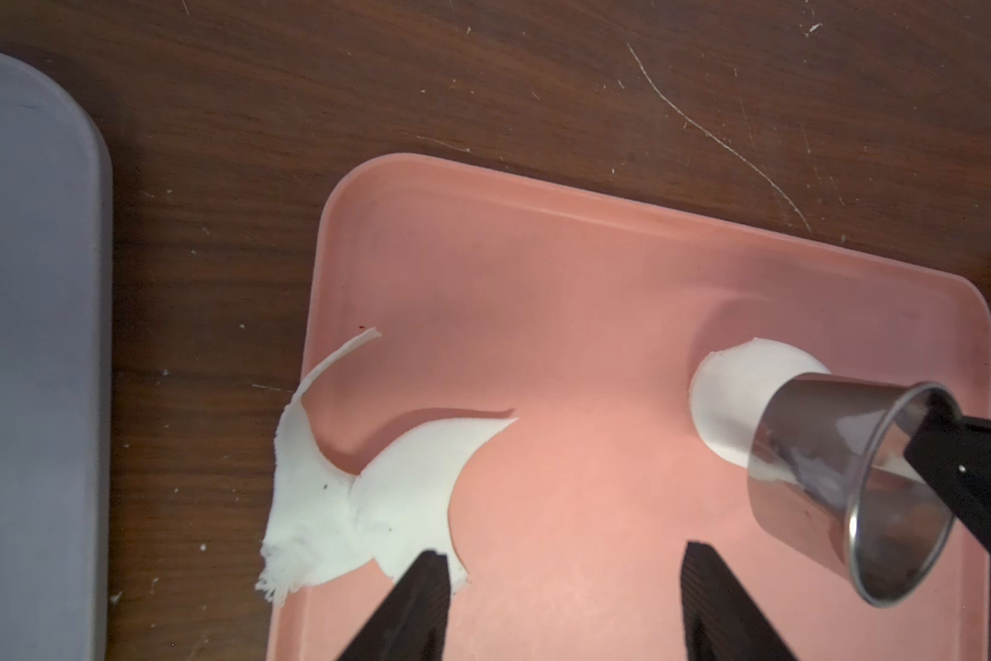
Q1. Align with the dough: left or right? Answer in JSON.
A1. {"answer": "left"}

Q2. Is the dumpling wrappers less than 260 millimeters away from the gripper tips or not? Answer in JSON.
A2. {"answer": true}

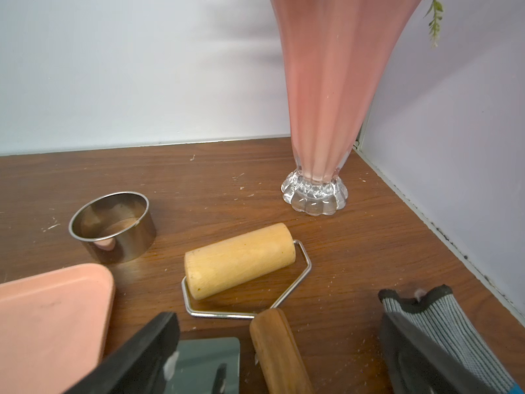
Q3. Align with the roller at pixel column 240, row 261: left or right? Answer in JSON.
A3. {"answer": "left"}

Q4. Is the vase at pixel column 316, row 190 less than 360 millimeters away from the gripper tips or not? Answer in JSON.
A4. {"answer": true}

